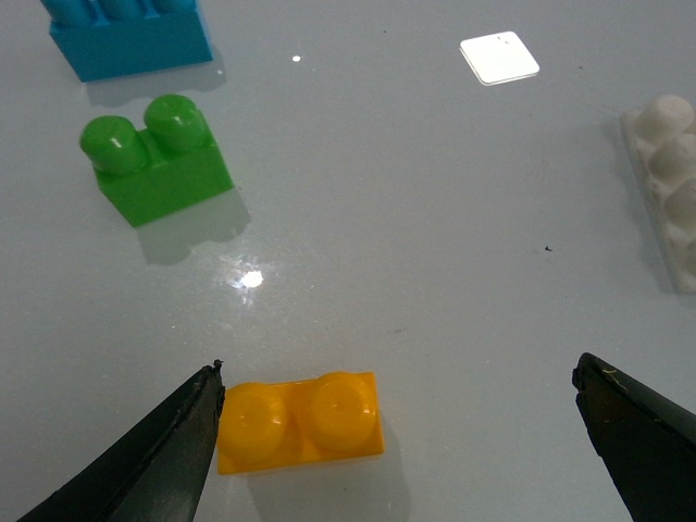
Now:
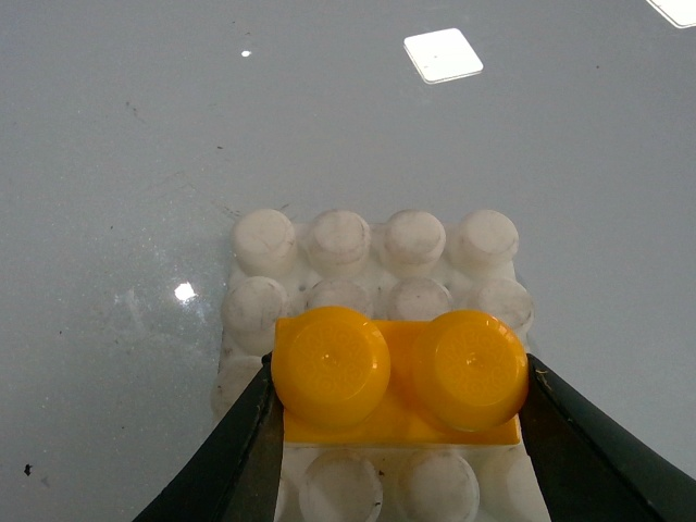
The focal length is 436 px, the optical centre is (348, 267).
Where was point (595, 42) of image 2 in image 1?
out of view
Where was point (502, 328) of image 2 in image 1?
moved
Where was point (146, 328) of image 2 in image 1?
[585, 180]
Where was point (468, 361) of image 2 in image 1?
moved
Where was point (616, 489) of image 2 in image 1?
on the gripper
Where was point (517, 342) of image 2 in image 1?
moved
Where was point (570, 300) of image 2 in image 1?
out of view
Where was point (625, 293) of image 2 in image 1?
out of view
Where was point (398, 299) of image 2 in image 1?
out of view
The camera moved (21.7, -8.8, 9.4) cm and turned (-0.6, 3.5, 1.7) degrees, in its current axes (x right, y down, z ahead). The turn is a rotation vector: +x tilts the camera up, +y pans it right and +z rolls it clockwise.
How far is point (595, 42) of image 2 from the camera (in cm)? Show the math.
In image 1: out of view, so can't triangulate
Depth by eye ≈ 28.4 cm
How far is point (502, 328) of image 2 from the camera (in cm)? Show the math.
In image 1: it moved, so can't triangulate
Depth by eye ≈ 9.2 cm
